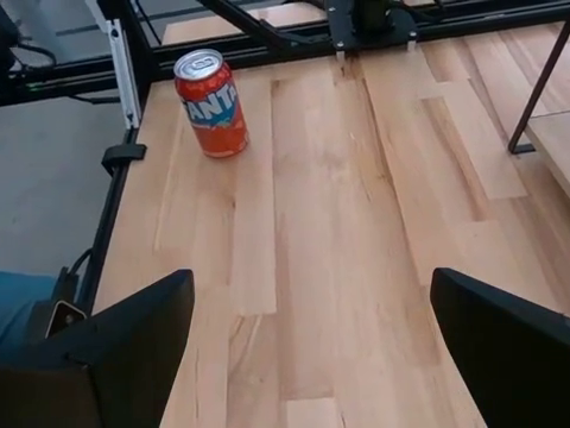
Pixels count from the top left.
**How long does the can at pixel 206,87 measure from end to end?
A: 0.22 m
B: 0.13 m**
B

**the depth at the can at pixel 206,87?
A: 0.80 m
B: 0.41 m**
B

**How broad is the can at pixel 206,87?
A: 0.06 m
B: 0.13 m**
A

